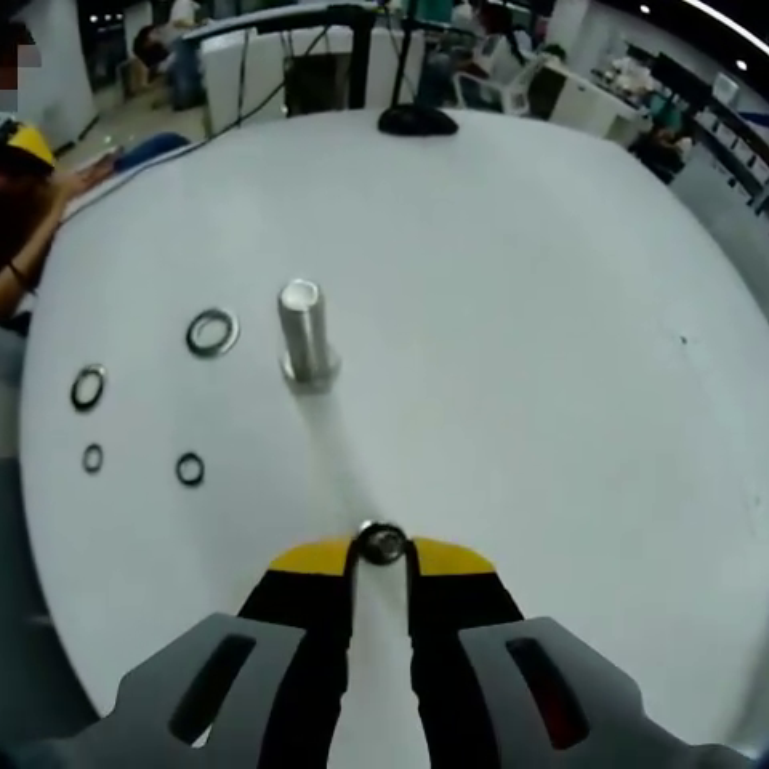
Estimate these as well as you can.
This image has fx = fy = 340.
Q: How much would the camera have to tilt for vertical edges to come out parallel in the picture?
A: 64 deg
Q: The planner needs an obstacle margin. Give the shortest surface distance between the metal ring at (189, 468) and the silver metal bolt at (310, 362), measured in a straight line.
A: 2.6 inches
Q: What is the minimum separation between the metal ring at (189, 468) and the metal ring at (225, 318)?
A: 2.4 inches
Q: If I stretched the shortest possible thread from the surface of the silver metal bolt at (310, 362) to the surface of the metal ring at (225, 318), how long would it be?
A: 1.4 inches
